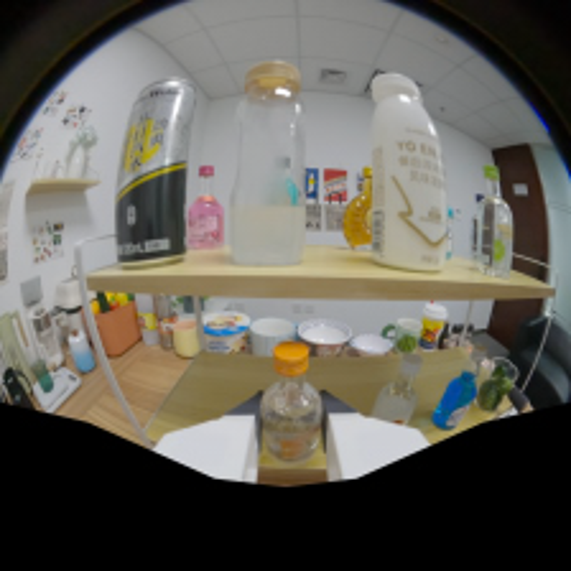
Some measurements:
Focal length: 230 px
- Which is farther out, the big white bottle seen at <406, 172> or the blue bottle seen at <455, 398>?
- The blue bottle.
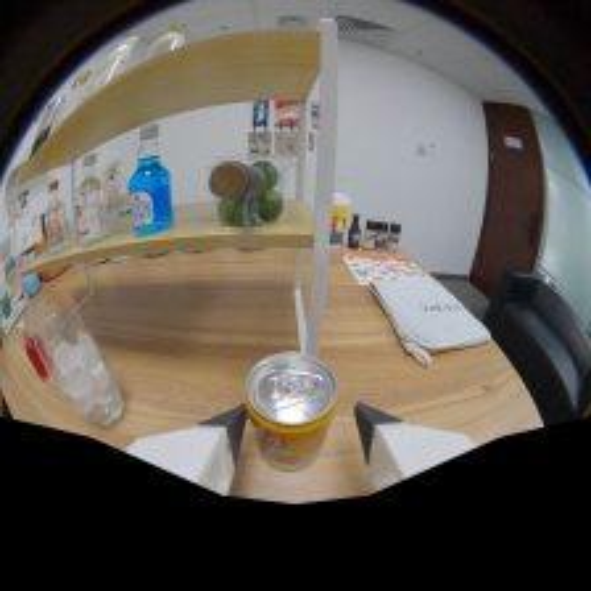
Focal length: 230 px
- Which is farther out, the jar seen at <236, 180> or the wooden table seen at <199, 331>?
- The wooden table.
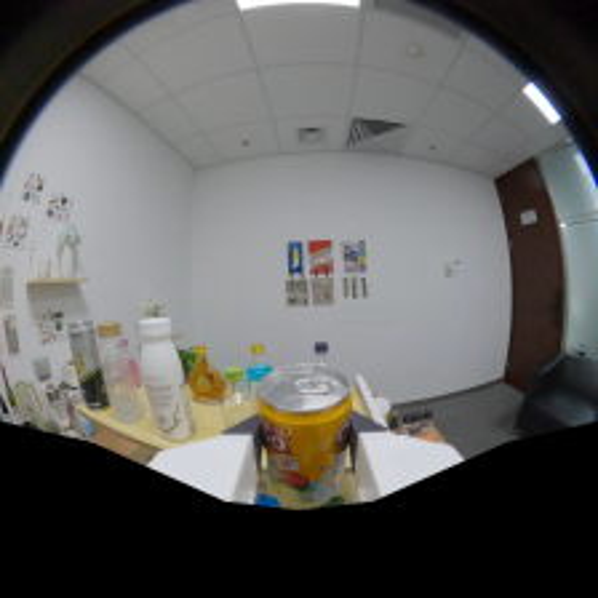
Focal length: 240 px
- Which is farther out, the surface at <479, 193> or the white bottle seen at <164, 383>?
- The surface at <479, 193>.
